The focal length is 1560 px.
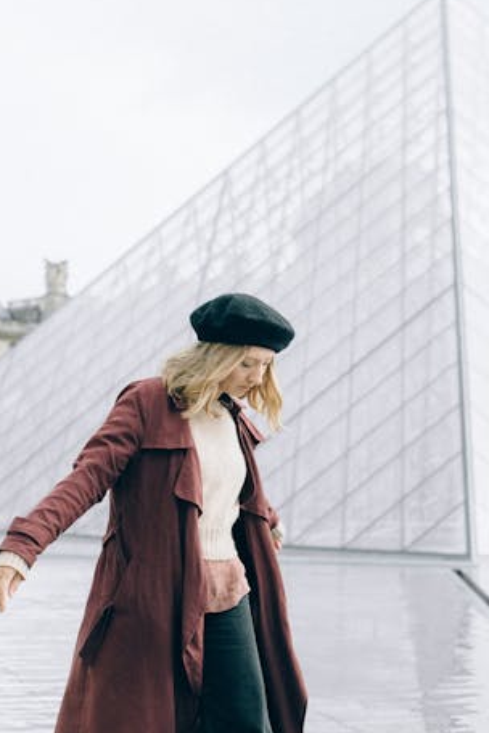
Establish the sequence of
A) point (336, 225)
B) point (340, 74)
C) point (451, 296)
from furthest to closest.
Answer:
point (340, 74) > point (336, 225) > point (451, 296)

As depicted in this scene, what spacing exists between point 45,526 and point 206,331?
0.56 metres

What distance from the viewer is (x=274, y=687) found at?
3419mm

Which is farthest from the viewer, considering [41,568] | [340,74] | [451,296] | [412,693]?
[340,74]

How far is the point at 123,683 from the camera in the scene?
10.6 ft

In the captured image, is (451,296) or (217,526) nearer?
(217,526)

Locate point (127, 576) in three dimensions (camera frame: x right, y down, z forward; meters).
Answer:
(-0.24, 0.44, 3.27)

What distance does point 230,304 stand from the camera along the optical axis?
339cm

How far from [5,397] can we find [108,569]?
93.0 feet

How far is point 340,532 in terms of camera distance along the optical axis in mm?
21475

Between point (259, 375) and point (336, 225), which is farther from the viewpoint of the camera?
point (336, 225)

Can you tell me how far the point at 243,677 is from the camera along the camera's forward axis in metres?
3.27

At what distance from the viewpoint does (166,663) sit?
10.5 ft

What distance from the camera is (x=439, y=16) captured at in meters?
32.5

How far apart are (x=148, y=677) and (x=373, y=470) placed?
18897mm

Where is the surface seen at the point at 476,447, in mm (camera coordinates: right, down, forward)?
(3173, 1108, 21235)

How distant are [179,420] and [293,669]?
61cm

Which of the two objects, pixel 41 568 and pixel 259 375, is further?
pixel 41 568

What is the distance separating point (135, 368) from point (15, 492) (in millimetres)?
3060

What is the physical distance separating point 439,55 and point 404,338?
9.06 meters

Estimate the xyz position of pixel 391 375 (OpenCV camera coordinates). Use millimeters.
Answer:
(2186, 131, 23183)

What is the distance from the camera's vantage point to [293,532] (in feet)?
71.7

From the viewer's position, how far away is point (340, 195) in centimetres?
2881
